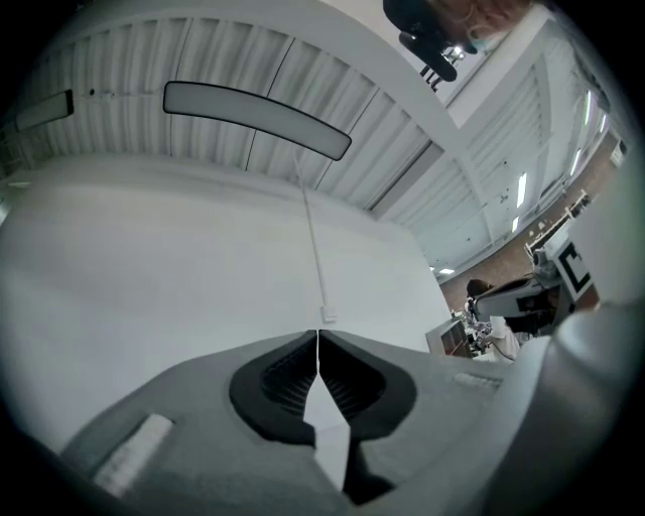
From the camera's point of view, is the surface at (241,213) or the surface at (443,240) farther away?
The surface at (443,240)
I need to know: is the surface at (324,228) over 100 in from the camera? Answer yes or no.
No
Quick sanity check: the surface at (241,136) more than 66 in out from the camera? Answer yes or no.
No
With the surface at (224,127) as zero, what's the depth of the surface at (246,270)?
-5.1 in
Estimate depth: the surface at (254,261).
31.9 in
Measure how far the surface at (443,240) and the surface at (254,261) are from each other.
162.7 in
